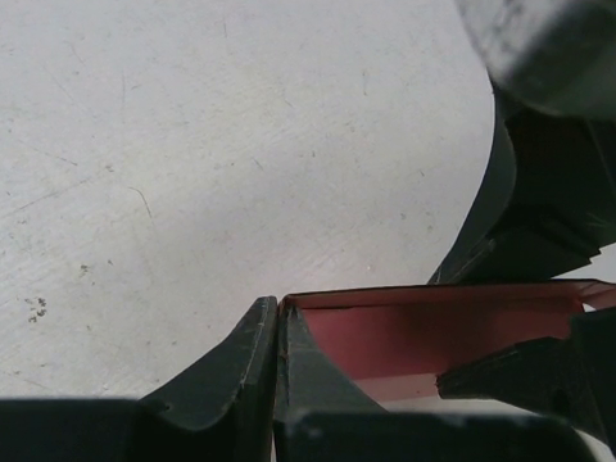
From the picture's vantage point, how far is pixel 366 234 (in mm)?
286

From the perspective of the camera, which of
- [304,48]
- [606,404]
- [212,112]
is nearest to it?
[606,404]

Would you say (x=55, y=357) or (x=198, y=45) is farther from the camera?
(x=198, y=45)

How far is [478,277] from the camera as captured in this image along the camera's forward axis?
0.559 feet

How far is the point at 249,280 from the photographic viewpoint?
25.0 centimetres

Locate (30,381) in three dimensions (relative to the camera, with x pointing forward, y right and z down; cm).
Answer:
(19.9, -11.4, 6.1)

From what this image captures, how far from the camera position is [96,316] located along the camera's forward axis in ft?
0.72

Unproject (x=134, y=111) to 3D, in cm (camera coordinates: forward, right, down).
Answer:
(28.0, -9.7, -6.6)

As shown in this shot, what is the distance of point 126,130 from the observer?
27.3 cm

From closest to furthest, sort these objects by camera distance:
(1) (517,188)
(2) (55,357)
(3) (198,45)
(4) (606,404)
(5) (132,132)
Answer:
1. (4) (606,404)
2. (1) (517,188)
3. (2) (55,357)
4. (5) (132,132)
5. (3) (198,45)

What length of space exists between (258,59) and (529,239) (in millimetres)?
238

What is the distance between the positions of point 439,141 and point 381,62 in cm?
7.4

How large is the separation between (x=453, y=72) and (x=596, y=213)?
280 millimetres

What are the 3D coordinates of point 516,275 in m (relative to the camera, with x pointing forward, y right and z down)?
(0.168, 0.069, 0.015)

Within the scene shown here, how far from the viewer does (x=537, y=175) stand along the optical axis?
0.12 metres

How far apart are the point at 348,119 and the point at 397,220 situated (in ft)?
0.25

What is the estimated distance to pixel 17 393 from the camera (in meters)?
0.20

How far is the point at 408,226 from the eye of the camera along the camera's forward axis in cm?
29.8

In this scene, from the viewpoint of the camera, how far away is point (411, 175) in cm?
31.9

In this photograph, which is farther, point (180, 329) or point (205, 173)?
point (205, 173)

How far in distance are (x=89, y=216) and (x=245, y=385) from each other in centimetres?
18.8

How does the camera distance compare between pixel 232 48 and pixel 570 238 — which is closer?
pixel 570 238

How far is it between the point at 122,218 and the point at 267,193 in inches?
3.07
